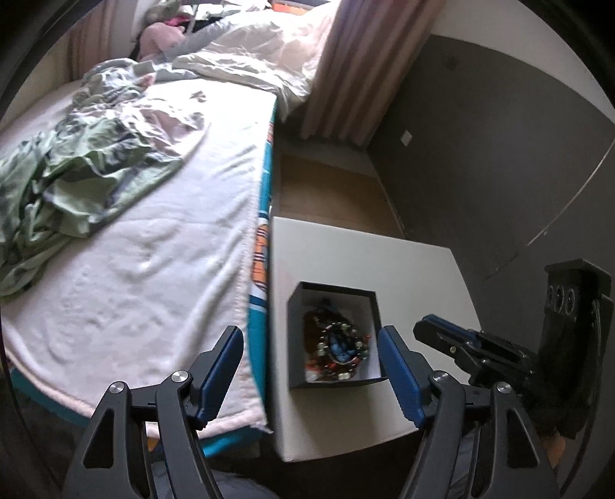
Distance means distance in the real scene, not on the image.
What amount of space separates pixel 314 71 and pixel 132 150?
48.13 inches

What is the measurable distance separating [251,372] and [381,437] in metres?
0.191

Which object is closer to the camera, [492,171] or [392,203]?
[492,171]

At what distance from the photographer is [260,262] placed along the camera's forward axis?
34.4 cm

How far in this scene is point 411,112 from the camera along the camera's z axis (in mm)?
1199

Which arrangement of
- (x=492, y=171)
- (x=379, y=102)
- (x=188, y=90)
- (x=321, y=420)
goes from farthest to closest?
(x=379, y=102)
(x=492, y=171)
(x=188, y=90)
(x=321, y=420)

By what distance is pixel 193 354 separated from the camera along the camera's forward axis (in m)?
0.234

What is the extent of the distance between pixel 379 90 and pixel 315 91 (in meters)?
0.505

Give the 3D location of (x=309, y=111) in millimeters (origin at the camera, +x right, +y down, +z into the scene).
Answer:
(3, -953, 1234)

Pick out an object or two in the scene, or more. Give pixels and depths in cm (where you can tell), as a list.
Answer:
- dark grey wall (500, 154)
- white table (346, 250): 40.8 cm
- bed (146, 238): 28.8 cm
- black jewelry box (334, 335): 27.1 cm

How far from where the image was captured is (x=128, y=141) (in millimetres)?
322

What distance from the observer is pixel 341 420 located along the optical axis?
0.244 metres

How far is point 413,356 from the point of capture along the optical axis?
0.287ft

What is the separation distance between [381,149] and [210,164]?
1475 mm

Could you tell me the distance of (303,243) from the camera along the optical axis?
0.383 meters

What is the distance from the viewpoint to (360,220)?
1.199 metres

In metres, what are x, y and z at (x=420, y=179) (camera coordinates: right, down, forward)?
(0.611, -0.479, 1.143)

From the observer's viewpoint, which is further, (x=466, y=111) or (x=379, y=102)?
(x=379, y=102)
